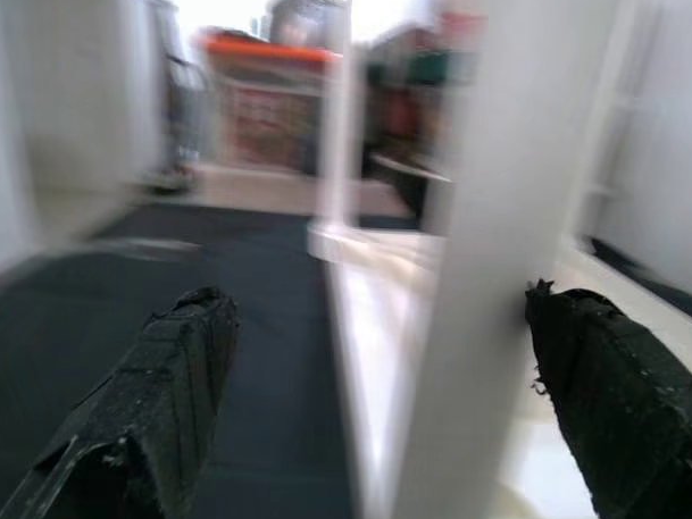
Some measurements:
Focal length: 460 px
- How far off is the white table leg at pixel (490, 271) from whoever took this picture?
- The white table leg at pixel (490, 271) is at a depth of 3.9 in.
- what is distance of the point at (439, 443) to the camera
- From the viewpoint of this photo, the point at (439, 443) is 4.3 in away.
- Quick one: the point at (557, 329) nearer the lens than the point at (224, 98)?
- Yep
